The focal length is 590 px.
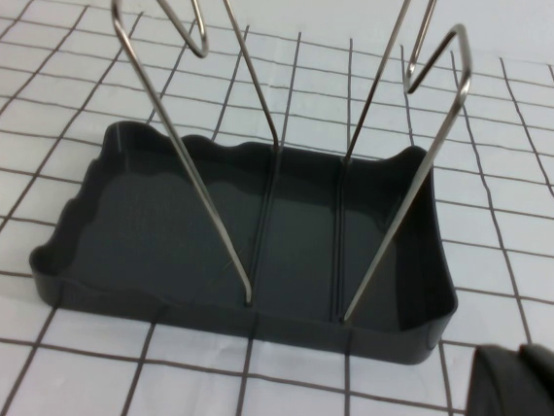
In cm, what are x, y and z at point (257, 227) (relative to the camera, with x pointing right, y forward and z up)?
(-1.2, 36.8, -1.2)

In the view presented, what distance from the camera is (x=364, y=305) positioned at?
331mm

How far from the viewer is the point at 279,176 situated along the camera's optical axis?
40.6 cm

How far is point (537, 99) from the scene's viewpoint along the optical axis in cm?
55.6

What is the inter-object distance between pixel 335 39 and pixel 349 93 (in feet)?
0.324

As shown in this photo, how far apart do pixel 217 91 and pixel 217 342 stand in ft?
0.816

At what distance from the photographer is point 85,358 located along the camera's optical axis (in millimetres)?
283

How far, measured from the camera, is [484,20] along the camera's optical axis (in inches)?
23.04

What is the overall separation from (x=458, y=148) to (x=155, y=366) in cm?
30.5

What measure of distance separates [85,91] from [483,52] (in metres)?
0.392

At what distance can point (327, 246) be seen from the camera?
1.192 feet

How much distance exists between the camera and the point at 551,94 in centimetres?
56.8

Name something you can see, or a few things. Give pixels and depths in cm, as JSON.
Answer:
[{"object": "dark grey rectangular rack", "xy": [251, 247], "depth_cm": 35.4}]

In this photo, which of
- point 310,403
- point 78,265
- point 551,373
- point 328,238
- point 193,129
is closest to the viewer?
point 551,373

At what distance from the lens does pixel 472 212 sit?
0.413 meters

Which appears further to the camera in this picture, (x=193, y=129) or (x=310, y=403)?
(x=193, y=129)

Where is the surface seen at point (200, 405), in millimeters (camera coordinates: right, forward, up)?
(-36, 273, -92)

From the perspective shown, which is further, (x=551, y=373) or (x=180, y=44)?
(x=180, y=44)
